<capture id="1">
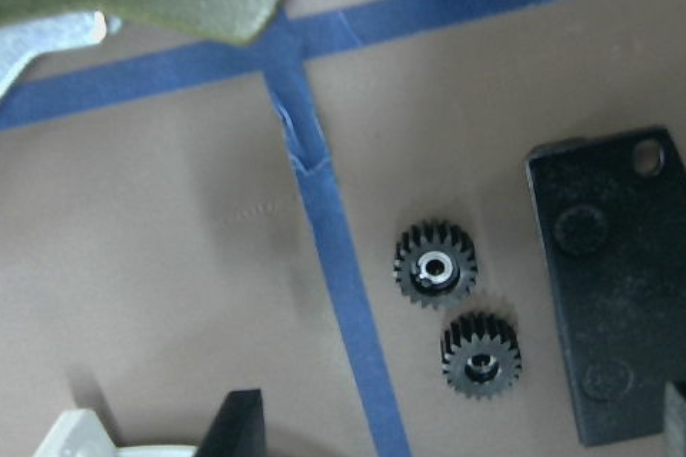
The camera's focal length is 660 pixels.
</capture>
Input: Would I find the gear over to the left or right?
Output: right
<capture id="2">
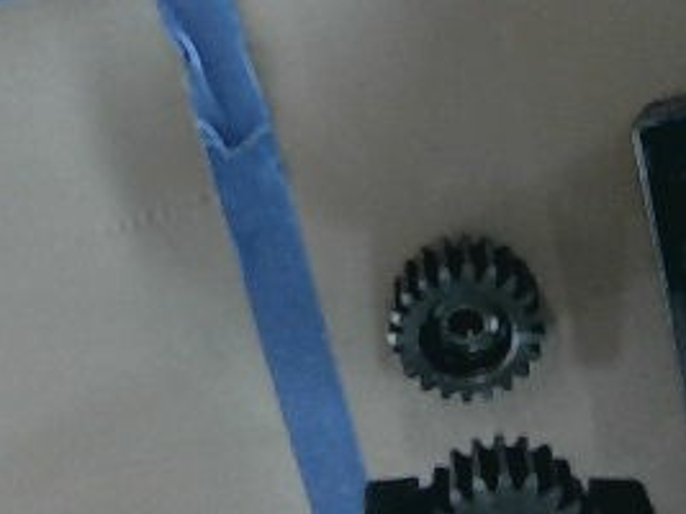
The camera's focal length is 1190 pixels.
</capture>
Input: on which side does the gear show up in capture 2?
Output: right
